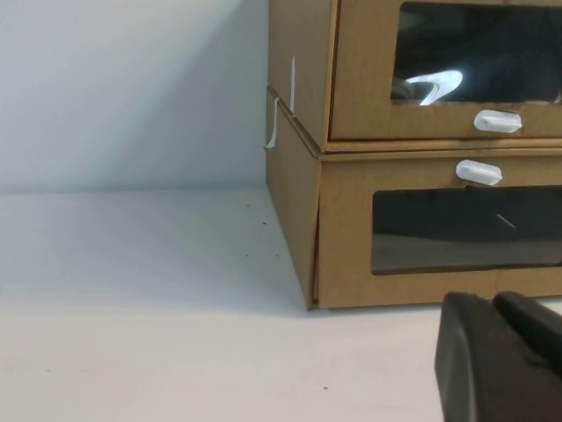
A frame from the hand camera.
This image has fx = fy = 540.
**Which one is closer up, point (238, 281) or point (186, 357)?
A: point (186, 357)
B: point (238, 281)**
A

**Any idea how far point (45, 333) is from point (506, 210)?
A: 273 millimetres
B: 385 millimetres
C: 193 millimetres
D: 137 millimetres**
B

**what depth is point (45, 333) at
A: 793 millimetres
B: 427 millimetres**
B

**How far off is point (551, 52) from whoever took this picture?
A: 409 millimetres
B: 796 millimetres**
A

